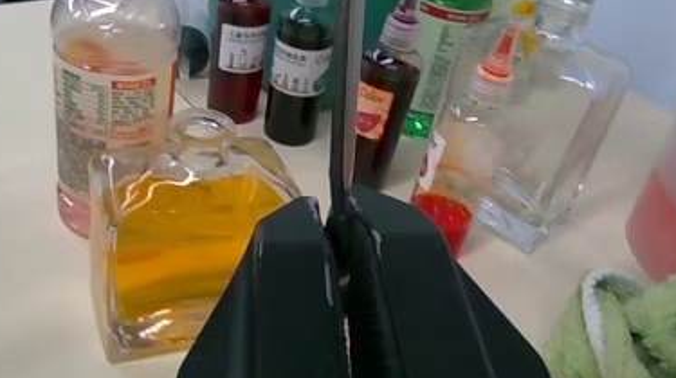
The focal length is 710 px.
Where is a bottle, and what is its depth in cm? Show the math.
Location: (114, 15)
Edges: (53, 45), (177, 45)
Apparent size = 177 - 53 = 124 px
Actual size: about 6.2 cm
Depth = focal length * actual size / apparent size = 710 * 6.2 / 124 = 35.5 cm
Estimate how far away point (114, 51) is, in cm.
34.5
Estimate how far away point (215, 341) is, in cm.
7.0
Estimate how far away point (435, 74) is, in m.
0.505
